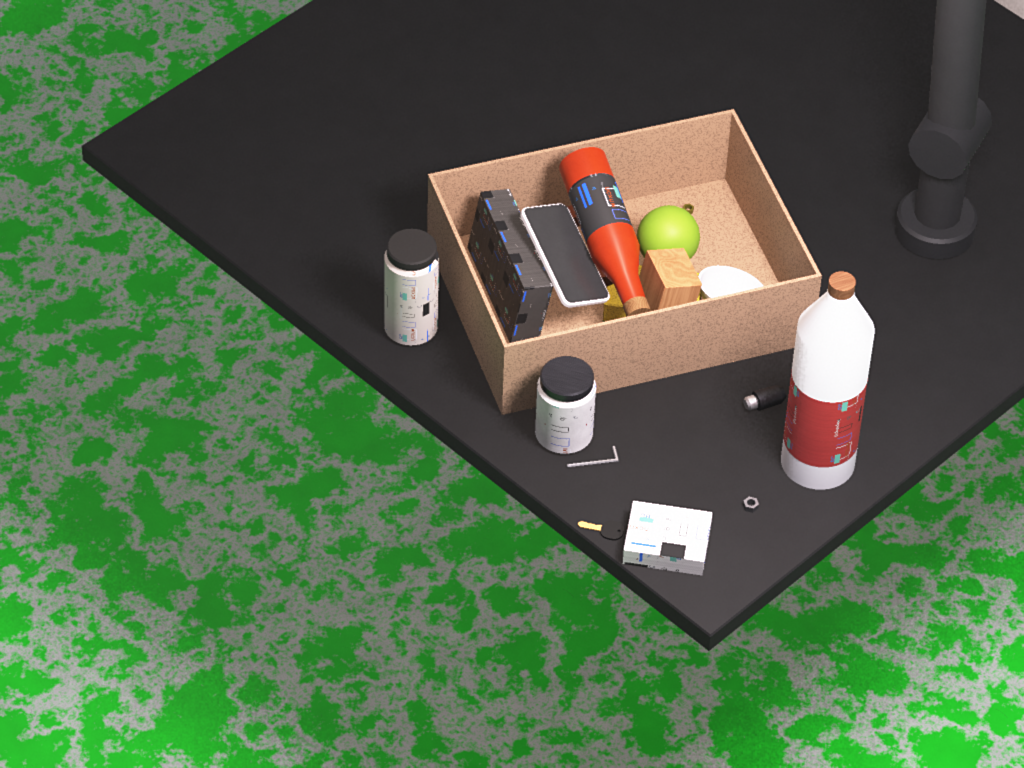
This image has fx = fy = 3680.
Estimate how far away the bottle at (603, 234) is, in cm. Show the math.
Real size: about 5.9 cm
Edges: (585, 241), (631, 224)
Apparent size = sqrt((631 - 585)^2 + (241 - 224)^2) = 49 px
Distance from the camera = focal length * real size / apparent size = 3680 * 5.9 / 49 = 443.1 cm
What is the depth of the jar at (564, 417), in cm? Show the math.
Real size: about 11.7 cm
Edges: (563, 452), (568, 356)
Apparent size = sqrt((568 - 563)^2 + (452 - 356)^2) = 96 px
Distance from the camera = focal length * real size / apparent size = 3680 * 11.7 / 96 = 448.5 cm
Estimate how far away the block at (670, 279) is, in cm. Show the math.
Real size: about 7.2 cm
Edges: (663, 249), (676, 305)
Apparent size = sqrt((676 - 663)^2 + (305 - 249)^2) = 57 px
Distance from the camera = focal length * real size / apparent size = 3680 * 7.2 / 57 = 464.8 cm
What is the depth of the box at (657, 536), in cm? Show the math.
Real size: about 9.3 cm
Edges: (627, 532), (707, 544)
Apparent size = sqrt((707 - 627)^2 + (544 - 532)^2) = 81 px
Distance from the camera = focal length * real size / apparent size = 3680 * 9.3 / 81 = 422.5 cm
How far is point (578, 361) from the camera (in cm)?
432.5
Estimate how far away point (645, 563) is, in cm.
425.2
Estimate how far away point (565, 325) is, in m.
4.50
